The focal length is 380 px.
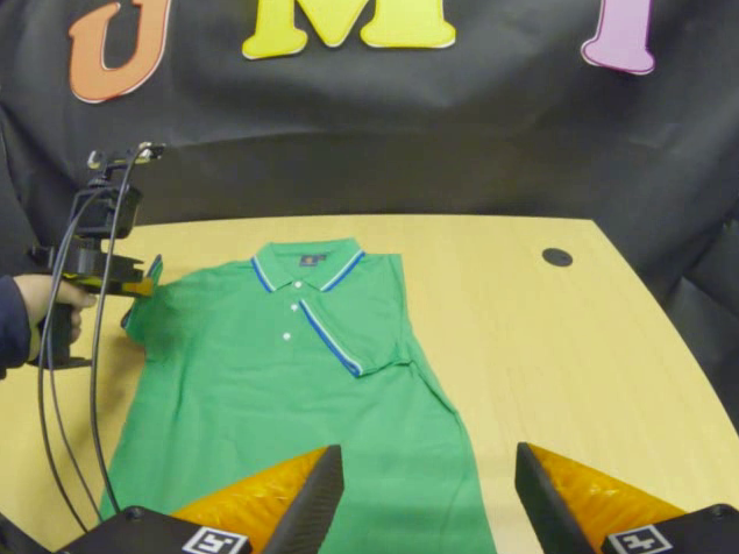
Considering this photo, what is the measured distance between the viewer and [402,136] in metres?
0.61

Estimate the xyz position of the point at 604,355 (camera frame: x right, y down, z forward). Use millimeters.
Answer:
(297, 113, 400)

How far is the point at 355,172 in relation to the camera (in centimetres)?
66.4

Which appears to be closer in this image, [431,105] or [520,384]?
[520,384]

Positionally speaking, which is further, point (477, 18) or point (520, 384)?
point (477, 18)

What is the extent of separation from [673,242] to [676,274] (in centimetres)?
12.3

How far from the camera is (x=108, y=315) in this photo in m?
0.50

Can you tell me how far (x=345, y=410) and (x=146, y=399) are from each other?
0.25 m

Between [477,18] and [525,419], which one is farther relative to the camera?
[477,18]

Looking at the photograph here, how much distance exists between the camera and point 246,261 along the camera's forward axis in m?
0.61

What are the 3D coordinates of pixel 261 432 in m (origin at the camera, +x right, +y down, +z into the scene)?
(-0.116, 0.177, 0.343)

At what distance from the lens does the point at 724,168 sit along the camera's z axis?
0.52m

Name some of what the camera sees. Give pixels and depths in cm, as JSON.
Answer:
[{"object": "green polo shirt", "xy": [284, 411], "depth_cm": 36.5}, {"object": "wooden table", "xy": [587, 375], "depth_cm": 37.8}, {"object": "blue-striped cuff", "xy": [331, 339], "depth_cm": 45.1}, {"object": "tabletop", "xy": [556, 257], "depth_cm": 58.4}]

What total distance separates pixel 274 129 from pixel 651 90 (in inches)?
27.77

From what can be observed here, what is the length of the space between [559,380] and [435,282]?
9.54 inches

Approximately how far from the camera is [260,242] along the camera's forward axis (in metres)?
0.66

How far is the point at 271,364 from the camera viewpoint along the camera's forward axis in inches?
16.64

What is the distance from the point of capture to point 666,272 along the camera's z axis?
0.73 m
